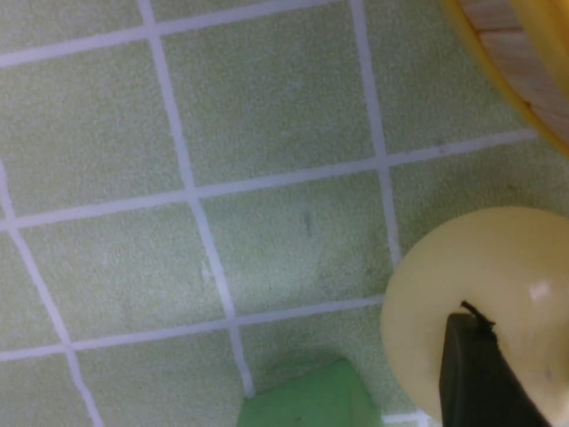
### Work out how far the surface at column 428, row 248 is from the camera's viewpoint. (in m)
0.120

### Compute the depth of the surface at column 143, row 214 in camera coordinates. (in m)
0.140

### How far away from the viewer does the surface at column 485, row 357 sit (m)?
0.090

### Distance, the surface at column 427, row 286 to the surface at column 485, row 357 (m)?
0.028

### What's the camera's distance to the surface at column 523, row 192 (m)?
0.128

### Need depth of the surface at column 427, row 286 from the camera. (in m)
0.117

